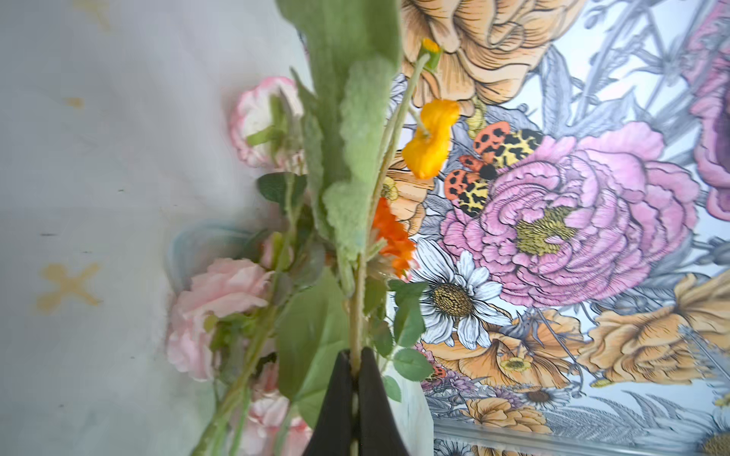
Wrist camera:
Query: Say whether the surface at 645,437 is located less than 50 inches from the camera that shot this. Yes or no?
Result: yes
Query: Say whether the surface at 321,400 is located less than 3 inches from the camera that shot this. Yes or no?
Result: no
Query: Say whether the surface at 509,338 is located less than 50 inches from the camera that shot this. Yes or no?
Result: yes
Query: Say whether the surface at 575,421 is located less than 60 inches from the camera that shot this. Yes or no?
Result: yes
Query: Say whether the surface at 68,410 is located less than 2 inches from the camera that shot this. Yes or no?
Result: no
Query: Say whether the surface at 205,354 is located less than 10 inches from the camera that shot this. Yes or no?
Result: yes
